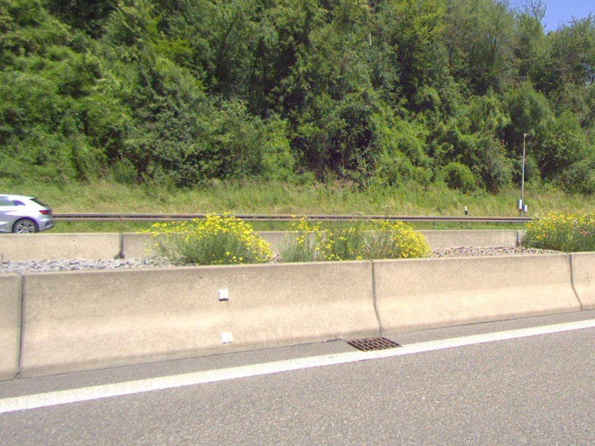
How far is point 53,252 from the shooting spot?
6994 mm

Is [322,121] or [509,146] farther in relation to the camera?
[509,146]

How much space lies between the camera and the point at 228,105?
3208 centimetres

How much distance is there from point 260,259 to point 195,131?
1057 inches

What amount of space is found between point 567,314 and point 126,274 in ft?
18.5

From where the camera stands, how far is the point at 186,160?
1242 inches

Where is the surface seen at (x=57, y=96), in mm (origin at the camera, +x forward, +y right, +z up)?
(31639, -13039, 6758)

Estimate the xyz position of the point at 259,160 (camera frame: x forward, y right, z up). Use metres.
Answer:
(33.81, -2.26, 3.73)

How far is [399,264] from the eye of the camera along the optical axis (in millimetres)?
6494

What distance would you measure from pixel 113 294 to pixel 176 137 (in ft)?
88.9

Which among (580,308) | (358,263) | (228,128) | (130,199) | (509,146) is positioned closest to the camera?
(358,263)

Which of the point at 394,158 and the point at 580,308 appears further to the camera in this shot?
the point at 394,158

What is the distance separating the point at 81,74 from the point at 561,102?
42.4m

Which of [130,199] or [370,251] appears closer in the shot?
[370,251]

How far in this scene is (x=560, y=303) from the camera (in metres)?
7.31

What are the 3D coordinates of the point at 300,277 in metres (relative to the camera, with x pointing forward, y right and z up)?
(6.01, 0.04, -0.58)

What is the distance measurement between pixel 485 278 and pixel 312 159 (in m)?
32.9

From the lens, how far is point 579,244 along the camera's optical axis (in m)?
9.05

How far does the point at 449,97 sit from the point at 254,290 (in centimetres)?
4509

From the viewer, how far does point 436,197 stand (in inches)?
1356

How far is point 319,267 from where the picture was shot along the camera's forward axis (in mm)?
6098

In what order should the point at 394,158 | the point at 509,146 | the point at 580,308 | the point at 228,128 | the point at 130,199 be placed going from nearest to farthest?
1. the point at 580,308
2. the point at 130,199
3. the point at 228,128
4. the point at 394,158
5. the point at 509,146

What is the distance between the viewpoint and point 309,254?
7256 mm
